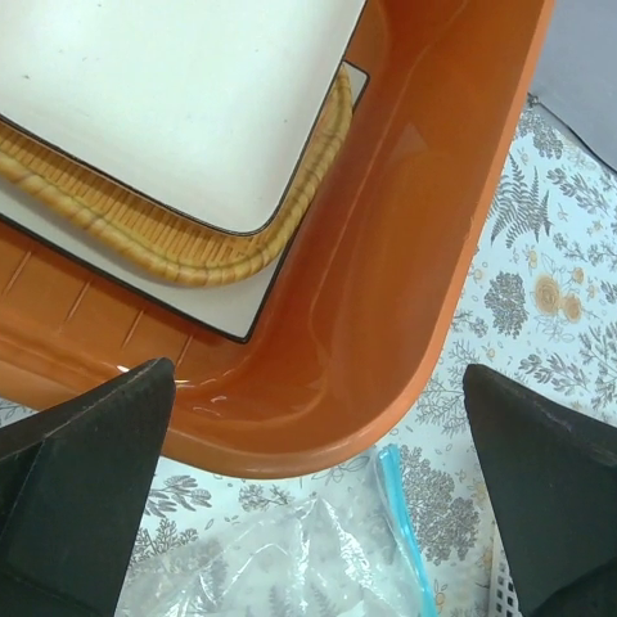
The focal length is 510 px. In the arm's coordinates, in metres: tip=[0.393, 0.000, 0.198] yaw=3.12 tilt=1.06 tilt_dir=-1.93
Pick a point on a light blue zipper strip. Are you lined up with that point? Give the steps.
Light blue zipper strip: at (388, 455)
Spot straight below the gripper: (162, 365)
Offset right in the picture ≈ 0.164 m
Offset up in the picture ≈ -0.067 m
Picture right, in the arm's axes = (cos(yaw), sin(yaw)) = (cos(3.12), sin(3.12)) = (-1.000, 0.022)
Picture up, in the arm's axes = (-sin(yaw), cos(yaw)) = (-0.022, -1.000)
Move = offset right × picture right + offset up × picture up = 0.164 × (-1.000, 0.022) + (-0.067) × (-0.022, -1.000) = (-0.163, 0.071) m
Target = tip + move = (0.393, 0.000) + (-0.163, 0.071) = (0.230, 0.071) m
Length of the move = √((-0.163)² + 0.071²) = 0.178 m
Lined up (within 0.02 m)? 0.178 ≥ 0.02, so no
